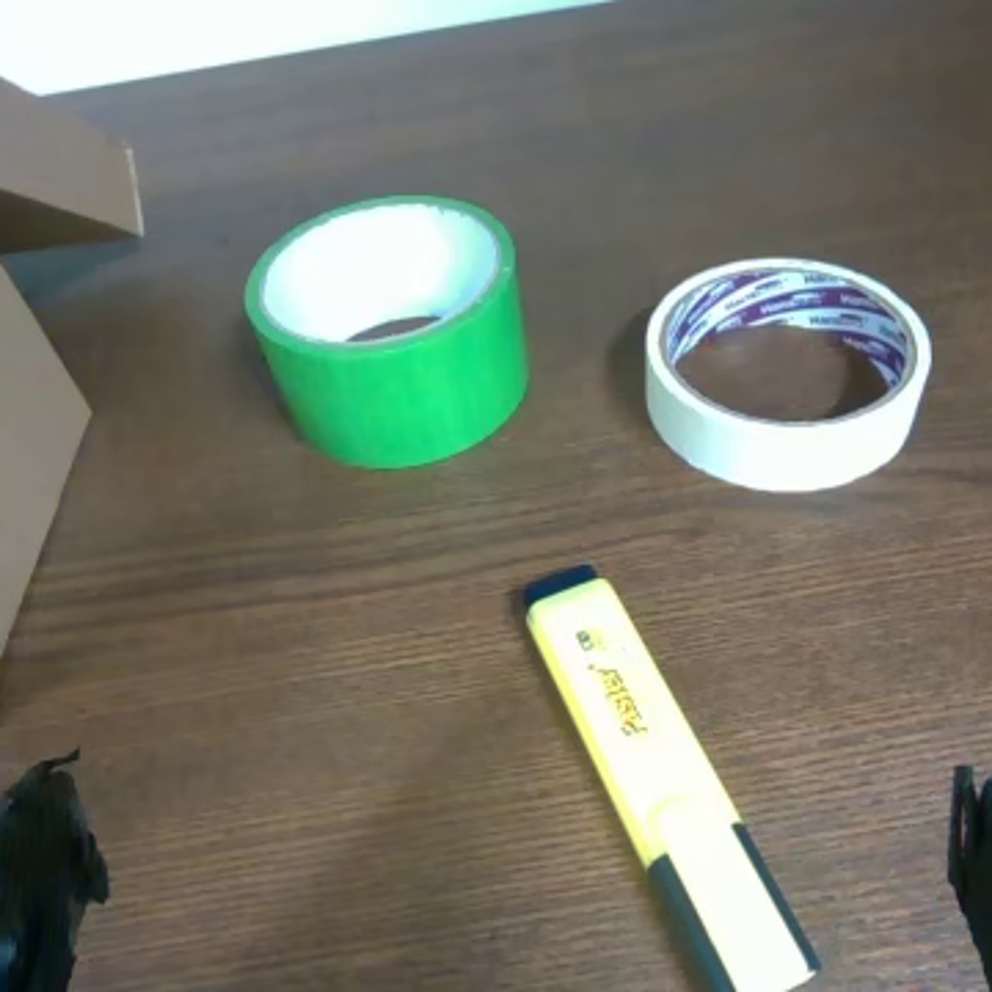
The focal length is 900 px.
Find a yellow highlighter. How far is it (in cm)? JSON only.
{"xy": [742, 935], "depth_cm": 18.5}
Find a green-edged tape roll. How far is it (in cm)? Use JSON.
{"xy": [400, 398], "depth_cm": 28.1}
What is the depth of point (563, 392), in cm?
32.2
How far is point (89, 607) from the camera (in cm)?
27.6
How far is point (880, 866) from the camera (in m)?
0.205
